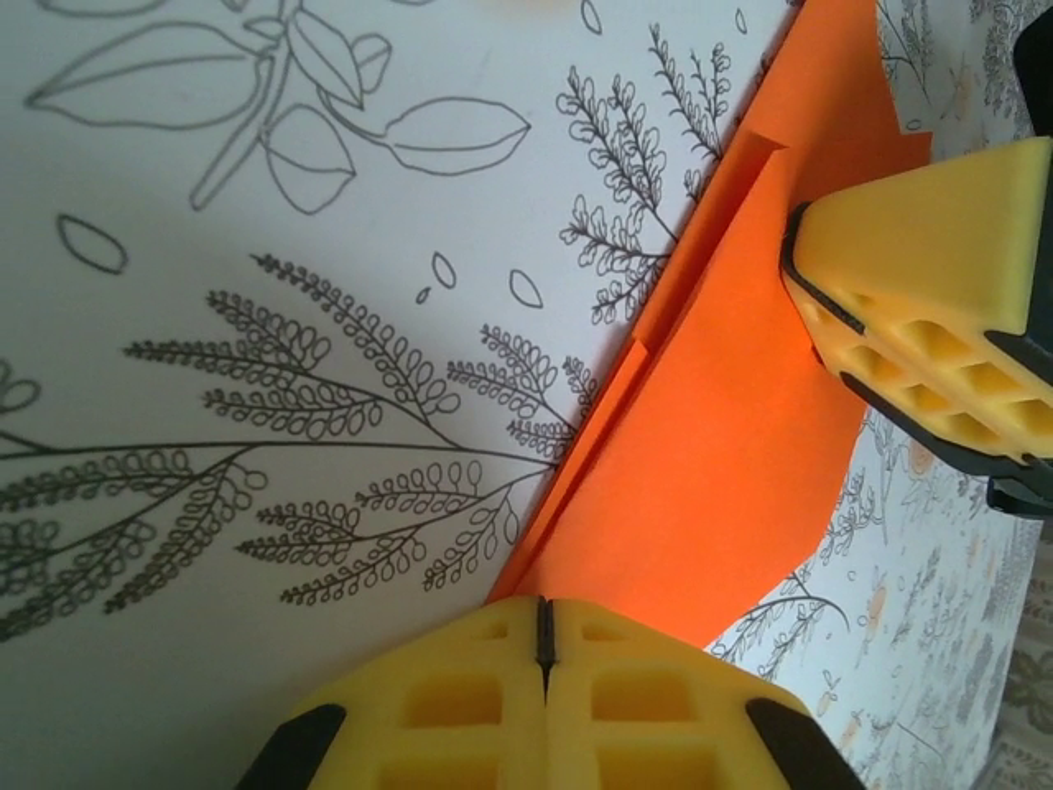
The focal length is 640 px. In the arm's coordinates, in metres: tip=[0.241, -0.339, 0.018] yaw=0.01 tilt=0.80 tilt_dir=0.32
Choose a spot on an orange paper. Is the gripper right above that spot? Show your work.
Orange paper: pixel (724, 446)
Going straight down, the gripper lands at: (528, 621)
Error right in the image: about 0.049 m
Error up in the image: about 0.018 m
Image right, in the arm's axes = (cos(yaw), sin(yaw)) = (cos(0.01), sin(0.01)) = (1.000, 0.010)
Image up, in the arm's axes = (-sin(yaw), cos(yaw)) = (-0.010, 1.000)
Move = error right * image right + error up * image up = 0.049 * (1.000, 0.010) + 0.018 * (-0.010, 1.000) = (0.049, 0.018) m
New position = tip + move = (0.241, -0.339) + (0.049, 0.018) = (0.290, -0.321) m
Length of the move = sqrt(0.049^2 + 0.018^2) = 0.052 m
Lined up (within 0.02 m)? 0.052 >= 0.02, so no
